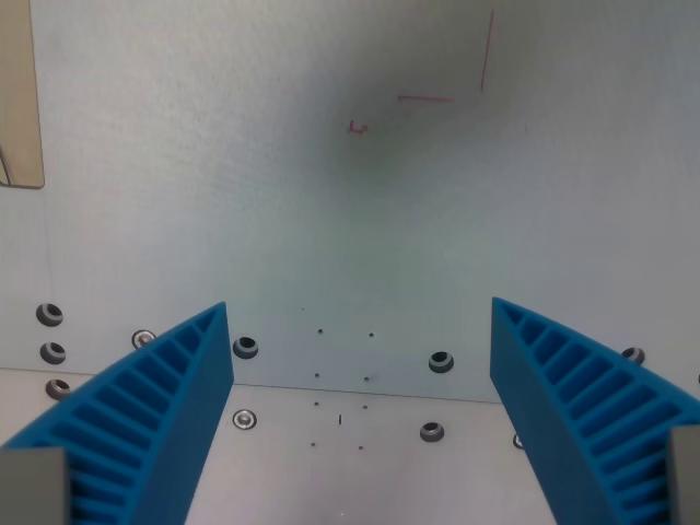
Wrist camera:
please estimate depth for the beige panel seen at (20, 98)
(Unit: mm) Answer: 409 mm
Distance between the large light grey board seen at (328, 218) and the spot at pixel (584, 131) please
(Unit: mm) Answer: 172 mm
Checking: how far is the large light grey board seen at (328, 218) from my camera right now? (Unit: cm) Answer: 44.1 cm
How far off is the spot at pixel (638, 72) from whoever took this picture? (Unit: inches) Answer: 15.9 in
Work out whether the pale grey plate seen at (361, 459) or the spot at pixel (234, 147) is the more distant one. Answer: The pale grey plate seen at (361, 459)
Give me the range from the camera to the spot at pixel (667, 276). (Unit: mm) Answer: 460 mm
